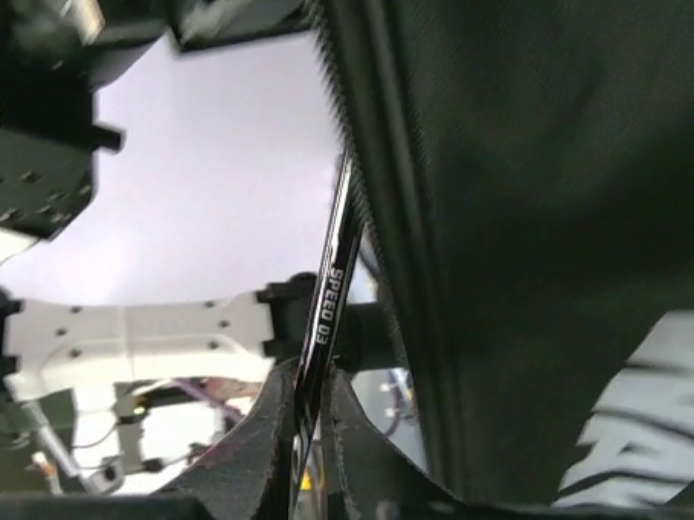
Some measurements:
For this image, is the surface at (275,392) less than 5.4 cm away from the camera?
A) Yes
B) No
B
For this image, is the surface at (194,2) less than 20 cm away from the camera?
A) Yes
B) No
A
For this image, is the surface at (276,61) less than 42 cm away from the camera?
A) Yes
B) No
B
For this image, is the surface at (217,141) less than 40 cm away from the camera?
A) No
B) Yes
A
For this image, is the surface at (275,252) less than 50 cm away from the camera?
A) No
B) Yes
A
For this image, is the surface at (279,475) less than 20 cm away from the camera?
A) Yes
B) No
A
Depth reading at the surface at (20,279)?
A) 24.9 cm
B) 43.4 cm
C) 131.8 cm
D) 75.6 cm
D
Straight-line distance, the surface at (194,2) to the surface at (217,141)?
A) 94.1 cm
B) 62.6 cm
B
